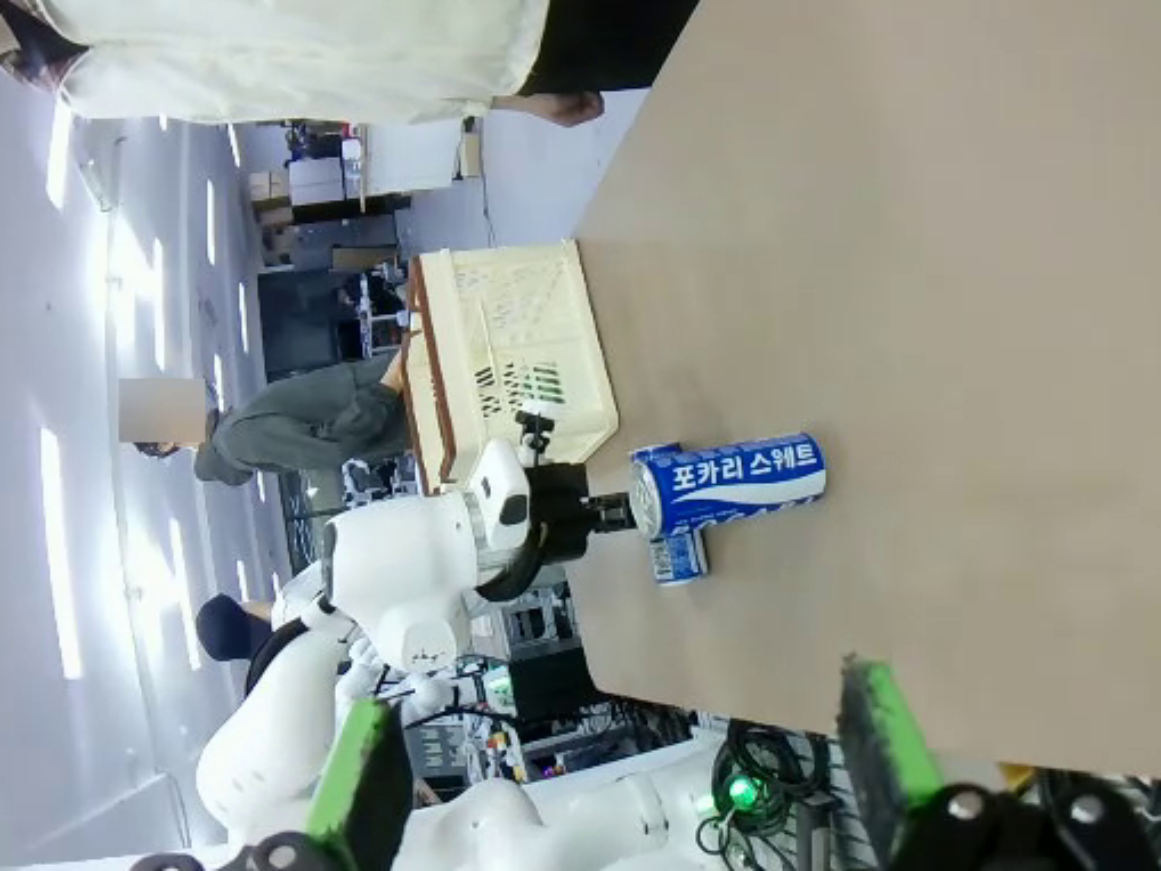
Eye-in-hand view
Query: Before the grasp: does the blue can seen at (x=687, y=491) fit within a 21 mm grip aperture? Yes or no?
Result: no
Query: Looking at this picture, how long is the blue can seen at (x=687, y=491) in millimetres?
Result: 140 mm
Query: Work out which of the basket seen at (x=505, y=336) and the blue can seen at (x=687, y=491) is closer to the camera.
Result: the blue can
